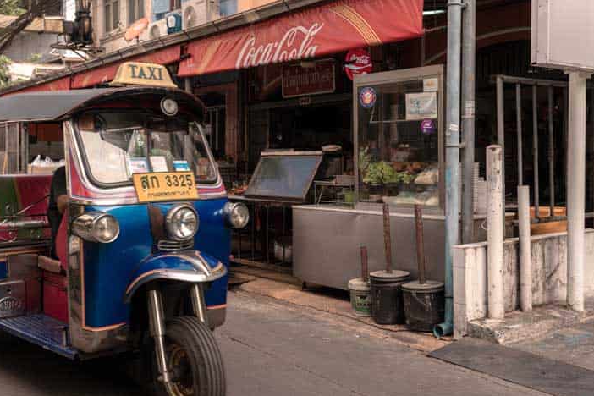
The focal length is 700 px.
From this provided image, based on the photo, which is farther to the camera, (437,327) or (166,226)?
(437,327)

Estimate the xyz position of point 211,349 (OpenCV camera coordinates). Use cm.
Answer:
(-50, 88, 407)

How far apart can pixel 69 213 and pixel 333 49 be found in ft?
13.2

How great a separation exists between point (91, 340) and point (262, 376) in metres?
1.51

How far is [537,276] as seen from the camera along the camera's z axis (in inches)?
280

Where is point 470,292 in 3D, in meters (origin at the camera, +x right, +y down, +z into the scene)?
(1.55, 0.84, 6.43)

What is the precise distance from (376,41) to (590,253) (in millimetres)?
3331

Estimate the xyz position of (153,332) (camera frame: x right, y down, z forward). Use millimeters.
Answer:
(-873, 822, 4238)

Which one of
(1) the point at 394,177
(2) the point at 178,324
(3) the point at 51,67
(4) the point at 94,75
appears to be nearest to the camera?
(2) the point at 178,324

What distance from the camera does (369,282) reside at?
23.8ft

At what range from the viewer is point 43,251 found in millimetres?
5551

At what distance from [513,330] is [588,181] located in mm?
2716

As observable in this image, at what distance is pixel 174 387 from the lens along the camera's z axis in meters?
4.28

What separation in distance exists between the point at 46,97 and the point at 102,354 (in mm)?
1789

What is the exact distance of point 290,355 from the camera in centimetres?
597

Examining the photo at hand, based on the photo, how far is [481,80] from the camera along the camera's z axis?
1012 centimetres

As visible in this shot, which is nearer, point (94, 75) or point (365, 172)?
point (365, 172)

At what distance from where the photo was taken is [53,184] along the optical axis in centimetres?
537

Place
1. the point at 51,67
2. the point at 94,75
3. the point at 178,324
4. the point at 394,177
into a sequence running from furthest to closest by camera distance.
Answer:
the point at 51,67, the point at 94,75, the point at 394,177, the point at 178,324

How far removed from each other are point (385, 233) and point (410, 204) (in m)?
0.52

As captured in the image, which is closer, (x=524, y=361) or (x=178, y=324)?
(x=178, y=324)

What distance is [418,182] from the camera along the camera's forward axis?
7422mm

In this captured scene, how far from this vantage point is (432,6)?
910cm
